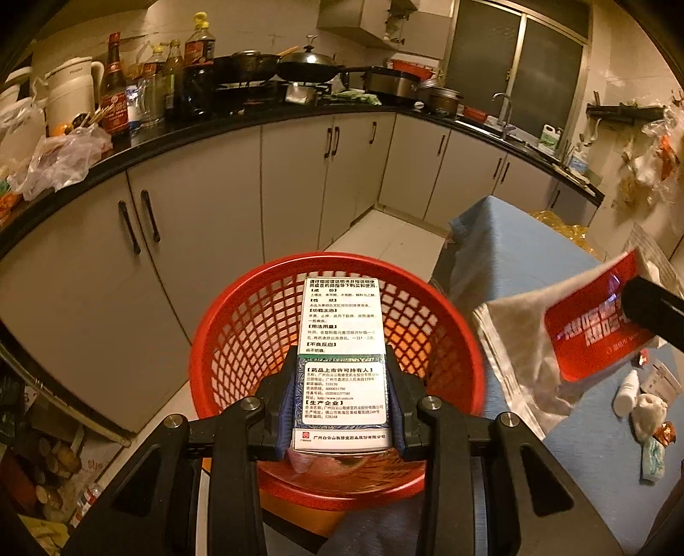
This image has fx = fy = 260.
In terms of distance to the camera, between the white medicine box at (342, 337) and the tabletop at (505, 252) the larger belongs to the tabletop.
From the lens, the spot at pixel (219, 322) is about 0.17m away.
In this image, the depth of the spot at pixel (299, 279) is roughly 0.24m.
In camera coordinates, the spot at pixel (214, 280) has a depth of 0.72m.
Measured in 3D, the distance from the tabletop at (505, 252) to the white medicine box at (342, 337) is 0.31m.
Between the spot at pixel (524, 202) and the spot at pixel (282, 171), the nearer to the camera turns out to be the spot at pixel (282, 171).
